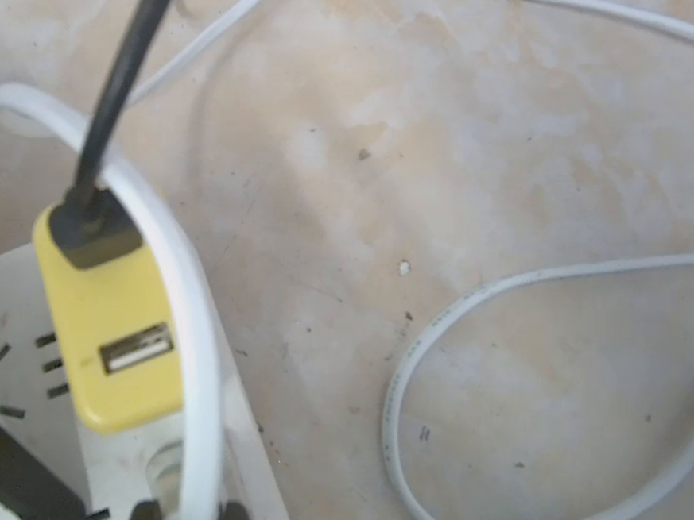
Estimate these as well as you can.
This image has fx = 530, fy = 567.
Camera distance of the point at (224, 203) (cm)?
Answer:
Around 16.5 cm
Is the point at (265, 224) more than 9 cm from where the picture was taken? (Y/N)
Answer:
Y
Compute the depth of the point at (463, 316) in camera coordinates. (in cm)
Answer:
Around 17.4 cm
Find the depth of the point at (581, 503). (in cm)
Answer:
Around 17.1 cm
Okay, the point at (552, 136) versus the point at (347, 491): which one's closer to the camera?
Answer:
The point at (347, 491)
how far apart the point at (265, 224) and the point at (463, 316)
(in cm)
Answer:
Around 6.2 cm
